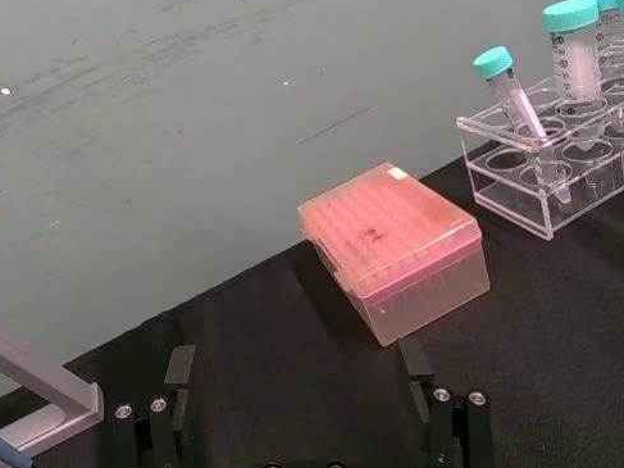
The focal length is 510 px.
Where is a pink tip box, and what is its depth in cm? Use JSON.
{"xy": [399, 248], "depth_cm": 29.8}
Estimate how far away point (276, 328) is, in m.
0.35
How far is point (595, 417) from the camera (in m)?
0.23
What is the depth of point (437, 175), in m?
0.45
